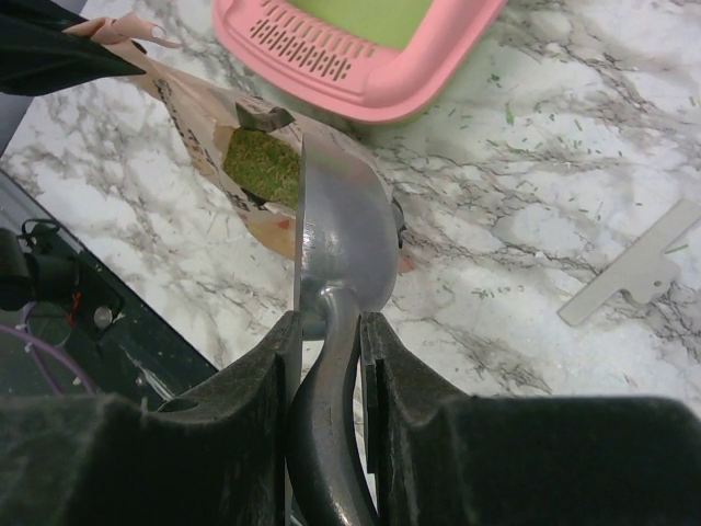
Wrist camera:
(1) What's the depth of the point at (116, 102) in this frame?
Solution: I'd say 59.8 cm.
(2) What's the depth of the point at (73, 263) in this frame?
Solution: I'd say 58.1 cm.
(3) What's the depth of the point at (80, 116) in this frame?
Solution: I'd say 61.7 cm.
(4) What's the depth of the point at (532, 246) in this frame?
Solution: I'd say 41.7 cm.
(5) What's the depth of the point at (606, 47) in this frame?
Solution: I'd say 41.2 cm.
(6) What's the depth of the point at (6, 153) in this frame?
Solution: I'd say 65.9 cm.
